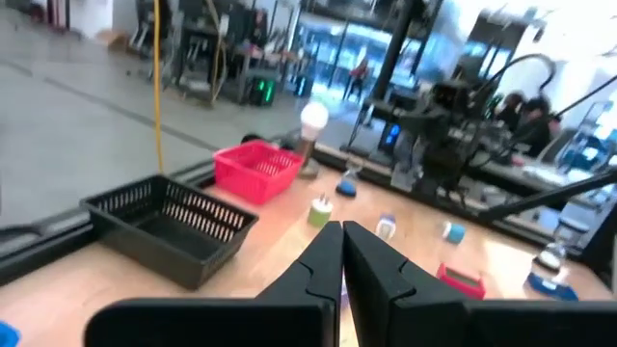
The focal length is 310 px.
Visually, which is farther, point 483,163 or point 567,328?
point 483,163

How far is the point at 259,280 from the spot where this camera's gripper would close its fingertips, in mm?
277

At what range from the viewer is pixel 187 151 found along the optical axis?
2.491 m

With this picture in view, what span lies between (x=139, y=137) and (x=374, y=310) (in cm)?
290.0

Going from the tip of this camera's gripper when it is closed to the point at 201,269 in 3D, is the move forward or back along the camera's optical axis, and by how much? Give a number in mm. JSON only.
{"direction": "forward", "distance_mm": 180}

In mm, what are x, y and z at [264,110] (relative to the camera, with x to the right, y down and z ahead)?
(-638, -913, 4301)

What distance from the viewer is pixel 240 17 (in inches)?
145.38

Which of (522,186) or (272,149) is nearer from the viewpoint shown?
(272,149)

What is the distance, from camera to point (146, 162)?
221.3cm

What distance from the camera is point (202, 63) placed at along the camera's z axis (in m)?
3.902

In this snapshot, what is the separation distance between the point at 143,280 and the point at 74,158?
217.8cm

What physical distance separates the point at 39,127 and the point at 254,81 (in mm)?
2305

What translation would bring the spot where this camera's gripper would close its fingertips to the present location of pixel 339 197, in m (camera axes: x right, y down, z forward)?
(0.048, 0.022, 0.523)

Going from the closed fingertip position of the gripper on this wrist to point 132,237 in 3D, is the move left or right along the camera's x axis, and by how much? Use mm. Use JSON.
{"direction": "left", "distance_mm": 186}

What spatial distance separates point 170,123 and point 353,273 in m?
3.185

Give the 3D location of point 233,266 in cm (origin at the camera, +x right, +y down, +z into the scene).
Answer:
(-9.1, 10.6, 36.7)

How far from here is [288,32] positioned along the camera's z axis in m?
3.735

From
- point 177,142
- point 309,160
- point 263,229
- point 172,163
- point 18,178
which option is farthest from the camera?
point 177,142

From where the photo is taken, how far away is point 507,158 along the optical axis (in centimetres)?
108.1

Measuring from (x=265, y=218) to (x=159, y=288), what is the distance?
0.198 metres

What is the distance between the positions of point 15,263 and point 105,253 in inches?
2.78

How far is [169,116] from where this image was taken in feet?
10.250

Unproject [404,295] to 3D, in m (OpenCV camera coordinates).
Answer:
(0.018, 0.022, 0.058)

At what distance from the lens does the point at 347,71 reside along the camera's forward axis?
12.126 ft

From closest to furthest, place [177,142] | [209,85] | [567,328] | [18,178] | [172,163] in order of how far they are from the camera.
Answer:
[567,328]
[18,178]
[172,163]
[177,142]
[209,85]

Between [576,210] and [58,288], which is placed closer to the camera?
[58,288]

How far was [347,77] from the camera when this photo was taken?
146.47 inches
